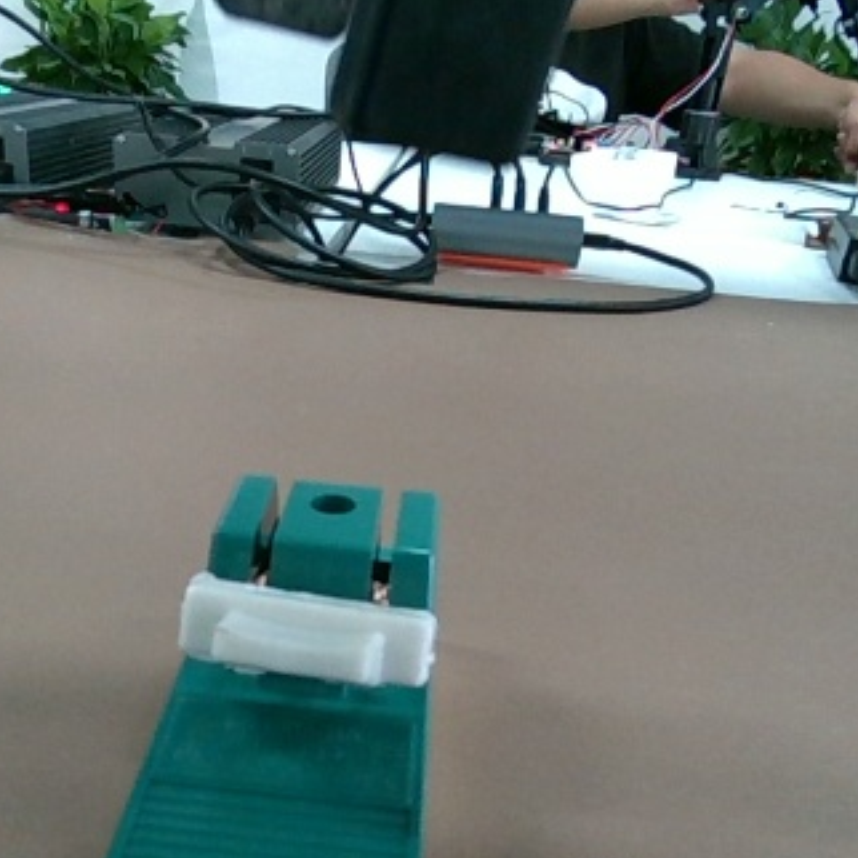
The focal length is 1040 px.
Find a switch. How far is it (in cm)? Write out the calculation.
Position in the image: (273, 814)
Edges: (141, 774), (425, 796)
Size in pixels = √((425 − 141)² + (796 − 774)²) = 285 px
Physical size ≈ 4.3 cm
Distance = focal length × physical size ÷ size in pixels = 1040 × 4.3 ÷ 285 = 15.7 cm
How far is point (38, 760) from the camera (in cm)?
20.1
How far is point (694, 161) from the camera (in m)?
1.154
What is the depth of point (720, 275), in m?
0.684
